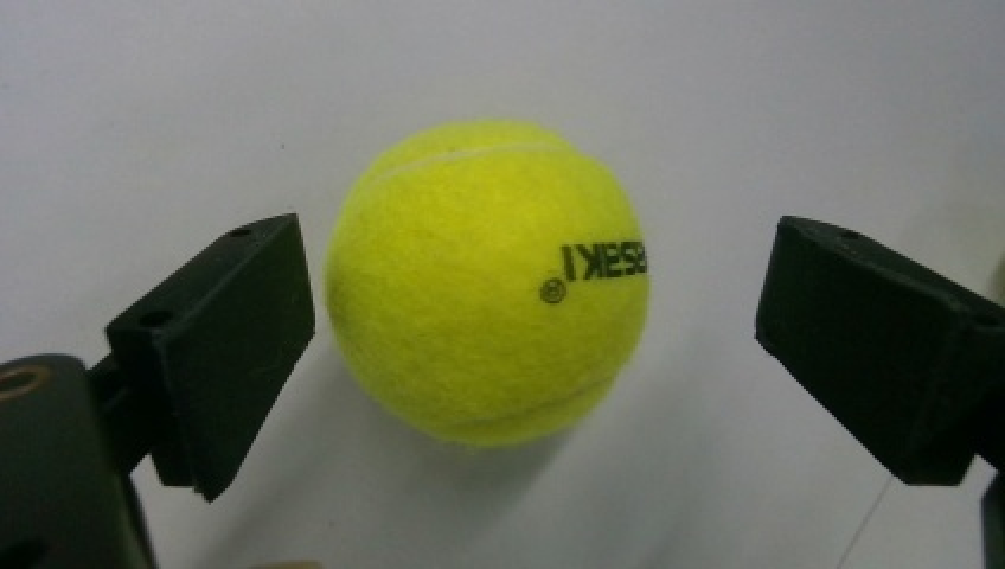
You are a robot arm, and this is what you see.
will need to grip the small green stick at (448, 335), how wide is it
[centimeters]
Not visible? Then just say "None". None
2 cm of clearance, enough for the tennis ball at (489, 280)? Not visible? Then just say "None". Nope
